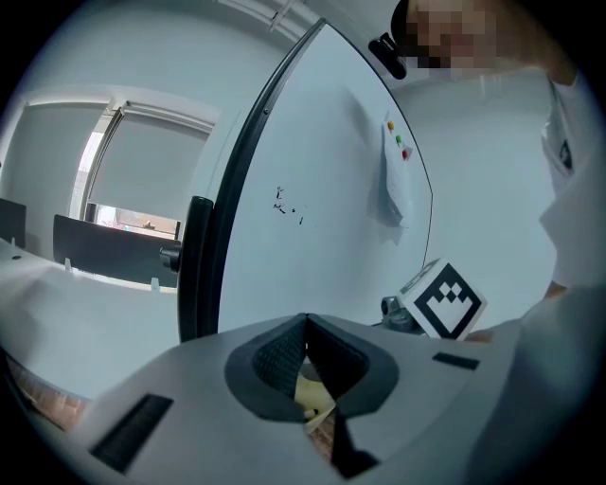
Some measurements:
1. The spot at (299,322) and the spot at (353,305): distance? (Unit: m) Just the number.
0.238
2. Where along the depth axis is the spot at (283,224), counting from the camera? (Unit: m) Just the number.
0.157
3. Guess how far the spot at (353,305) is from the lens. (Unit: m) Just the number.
0.285
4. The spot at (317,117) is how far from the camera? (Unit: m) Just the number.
0.161
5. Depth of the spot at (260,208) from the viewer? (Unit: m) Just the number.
0.139
